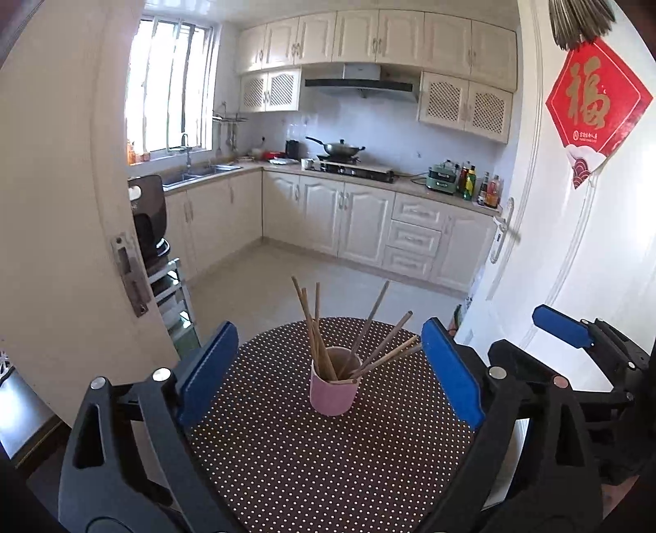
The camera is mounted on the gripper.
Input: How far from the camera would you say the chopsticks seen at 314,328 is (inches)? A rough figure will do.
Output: 13 inches
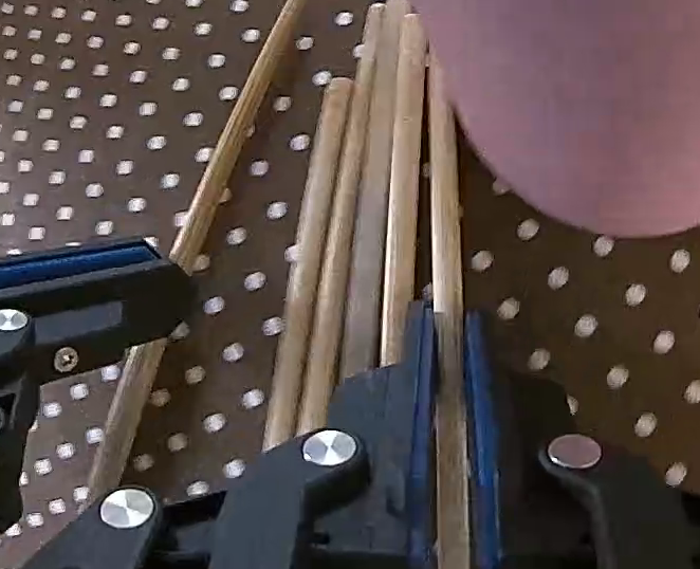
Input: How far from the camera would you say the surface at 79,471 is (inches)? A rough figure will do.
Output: 5 inches
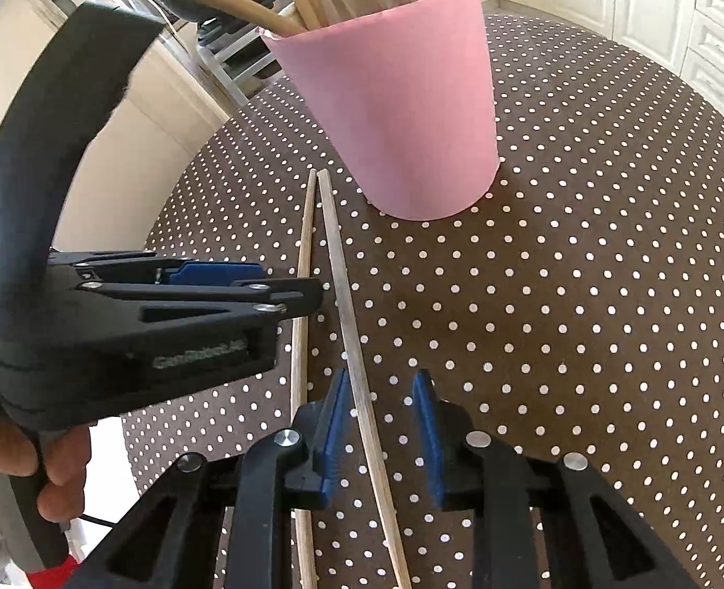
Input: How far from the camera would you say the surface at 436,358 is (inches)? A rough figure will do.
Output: 5 inches
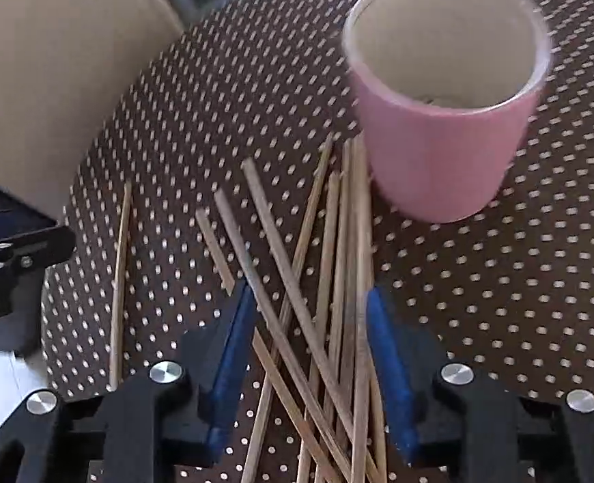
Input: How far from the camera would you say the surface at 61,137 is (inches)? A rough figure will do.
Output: 15 inches
